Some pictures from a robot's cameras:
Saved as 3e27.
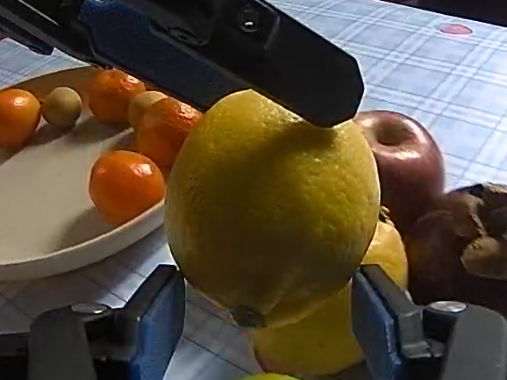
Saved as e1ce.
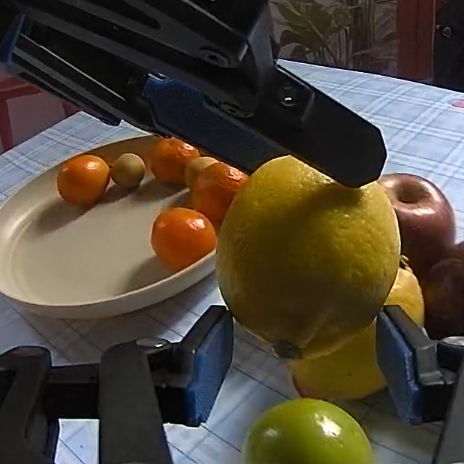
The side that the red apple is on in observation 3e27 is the right.
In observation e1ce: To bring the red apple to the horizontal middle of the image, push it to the left.
